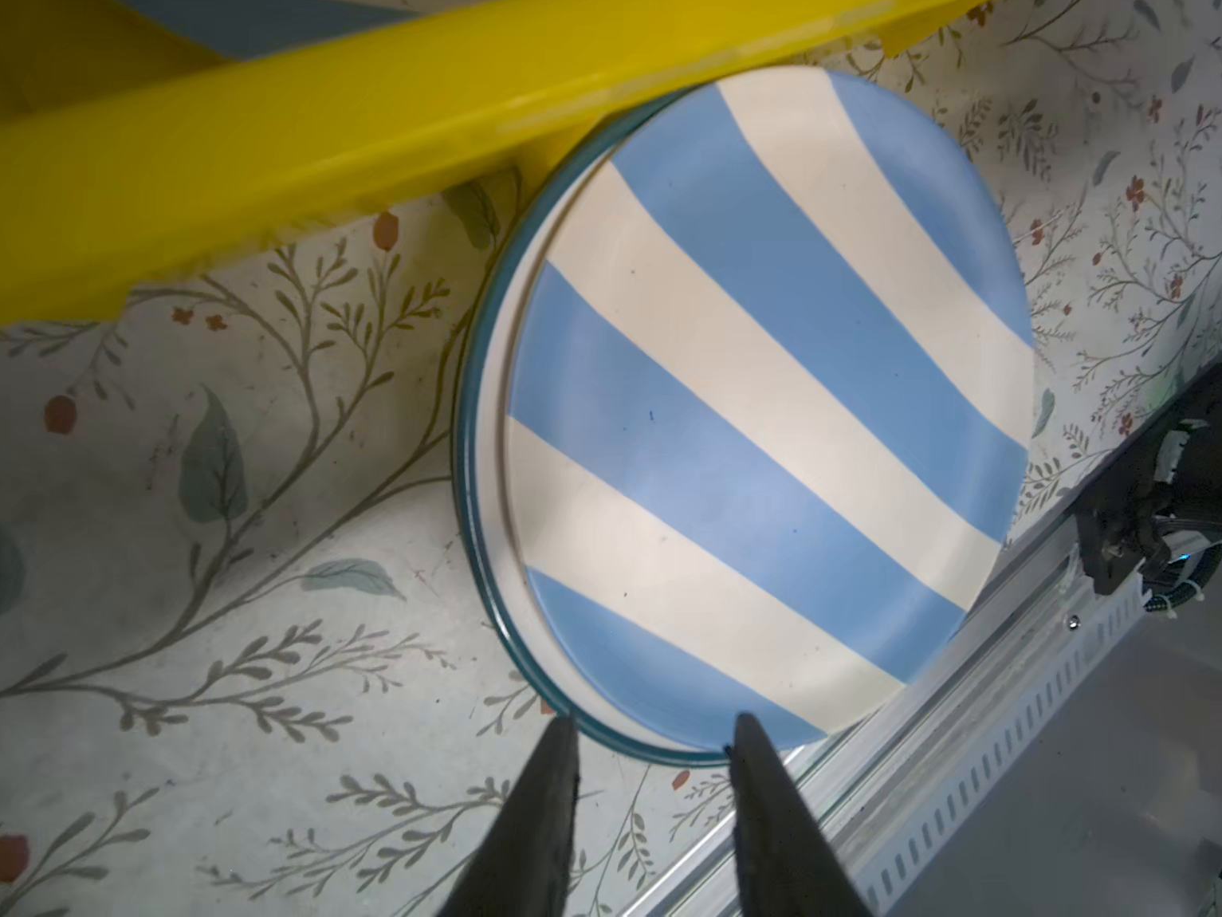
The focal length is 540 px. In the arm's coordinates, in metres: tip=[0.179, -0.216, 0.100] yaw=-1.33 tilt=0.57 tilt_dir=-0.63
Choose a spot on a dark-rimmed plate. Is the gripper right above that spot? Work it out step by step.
Dark-rimmed plate: at (483, 464)
Where the gripper would land: (549, 616)
Error right in the picture ≈ -0.016 m
Error up in the picture ≈ 0.041 m
Picture right, in the arm's axes = (cos(yaw), sin(yaw)) = (cos(-1.33), sin(-1.33)) = (0.238, -0.971)
Picture up, in the arm's axes = (-sin(yaw), cos(yaw)) = (0.971, 0.238)
Move = error right · picture right + error up · picture up = -0.016 · (0.238, -0.971) + 0.041 · (0.971, 0.238) = (0.036, 0.025) m
Target = tip + move = (0.179, -0.216) + (0.036, 0.025) = (0.215, -0.191) m
Distance to move = √(0.036² + 0.025²) = 0.044 m
Lined up (within 0.02 m)? 0.044 ≥ 0.02, so no
